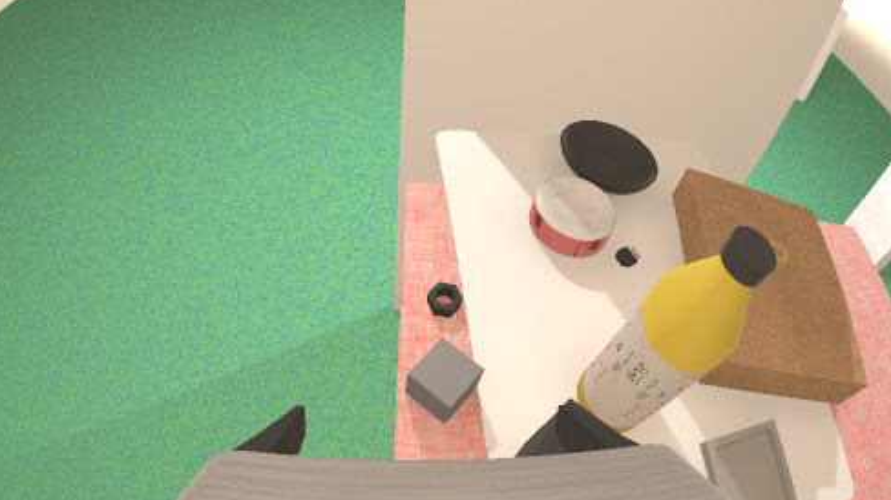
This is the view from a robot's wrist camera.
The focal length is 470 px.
- How far forward must the end effector still travel before its fingertips draw even with the block at (442, 380) in centimetres? A rough figure will do. Number only.
= 18
- Calculate the tool-frame translation, excluding approach, that aligns the gripper with the tray at (756, 480). Report lengths in centimetres. A rough figure will do.
= right: 29, down: 15
- Determine the lateral and vertical displacement of the end effector required to align it with the nut at (448, 292) in the gripper's own frame. Report lengths in centimetres. A rough figure will do.
= right: 3, up: 0
- Estimate the left/right move needed to align the gripper with the can at (572, 216). Report lengths in centimetres. A rough figure will do.
= right: 15
- Along the approach direction, how far must the gripper still advance to reach the bottle at (676, 333) in centimetres? A rough figure will do. Number only.
= 9
- Tell me the sideways distance I'd have to cover to line up with the block at (442, 380). Report lengths in centimetres. A rough figure will do.
= right: 2
- How far ahead of the fingertips, along the gripper's axis, is the plug at (627, 256) in centimetres? A rough figure will do. Number only.
= 30
